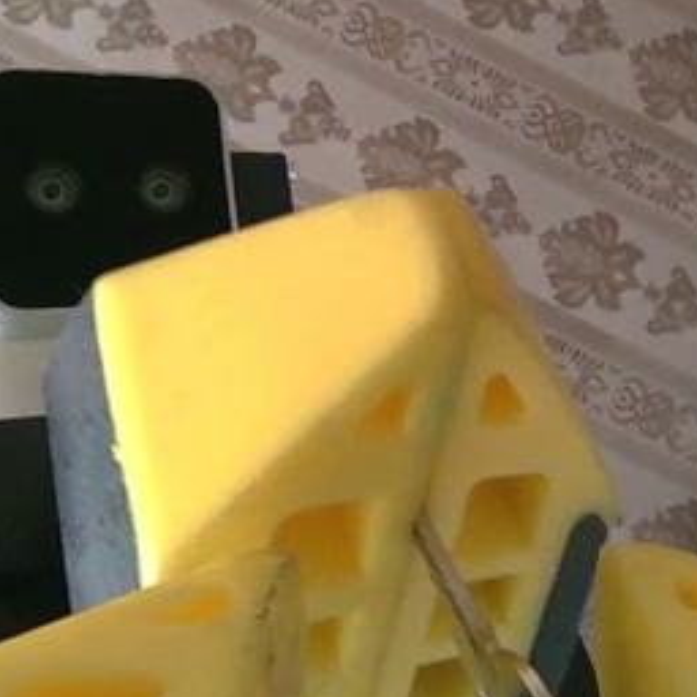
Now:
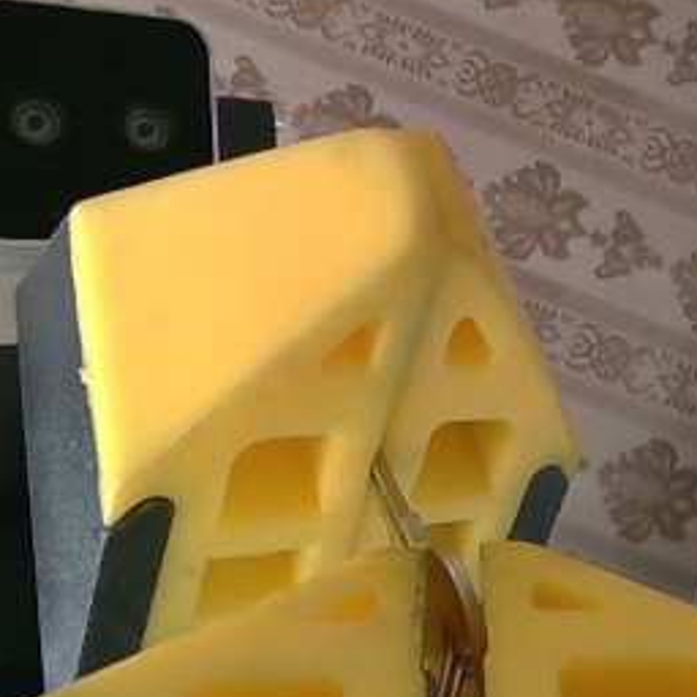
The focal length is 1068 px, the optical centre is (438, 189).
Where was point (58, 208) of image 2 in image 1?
moved
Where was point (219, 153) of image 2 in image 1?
moved
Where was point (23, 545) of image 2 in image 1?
moved
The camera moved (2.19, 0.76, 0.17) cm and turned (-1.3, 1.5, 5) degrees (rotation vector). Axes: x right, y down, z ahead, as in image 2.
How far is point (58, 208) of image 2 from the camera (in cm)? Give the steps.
In image 1: it moved, so can't triangulate
Depth ≈ 16.9 cm
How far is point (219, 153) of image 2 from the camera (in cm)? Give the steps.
In image 1: it moved, so can't triangulate
Depth ≈ 18.9 cm
